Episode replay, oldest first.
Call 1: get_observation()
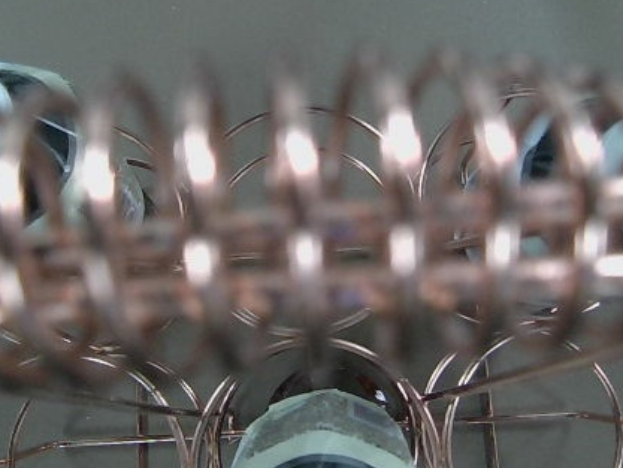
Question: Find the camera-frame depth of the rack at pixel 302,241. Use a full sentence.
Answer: From the viewpoint of this photo, the rack at pixel 302,241 is 5.8 inches away.

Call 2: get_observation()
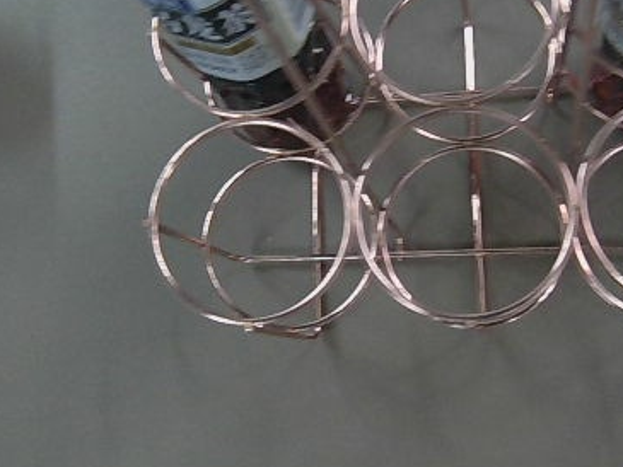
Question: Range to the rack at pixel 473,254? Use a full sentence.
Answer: In camera coordinates, the rack at pixel 473,254 has a depth of 16.2 inches.

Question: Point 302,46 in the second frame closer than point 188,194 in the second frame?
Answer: Yes

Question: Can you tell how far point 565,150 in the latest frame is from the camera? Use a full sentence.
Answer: By my estimate, point 565,150 in the latest frame is 16.1 inches from the camera.

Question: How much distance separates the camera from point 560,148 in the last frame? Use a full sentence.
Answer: The depth of point 560,148 in the last frame is 16.2 inches.

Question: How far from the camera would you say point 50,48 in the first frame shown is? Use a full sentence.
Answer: Measured from the camera, point 50,48 in the first frame shown is 15.2 inches away.

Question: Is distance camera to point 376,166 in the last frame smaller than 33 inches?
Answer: Yes

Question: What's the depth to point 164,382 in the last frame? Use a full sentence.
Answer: In camera coordinates, point 164,382 in the last frame has a depth of 17.6 inches.

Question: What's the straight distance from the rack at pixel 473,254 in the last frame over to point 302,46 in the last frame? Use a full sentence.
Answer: The Euclidean distance from the rack at pixel 473,254 in the last frame to point 302,46 in the last frame measures 5.7 inches.

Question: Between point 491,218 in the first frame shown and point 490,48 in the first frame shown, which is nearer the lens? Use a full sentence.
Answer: Of point 490,48 in the first frame shown and point 491,218 in the first frame shown, the lower depth value goes to point 491,218 in the first frame shown.

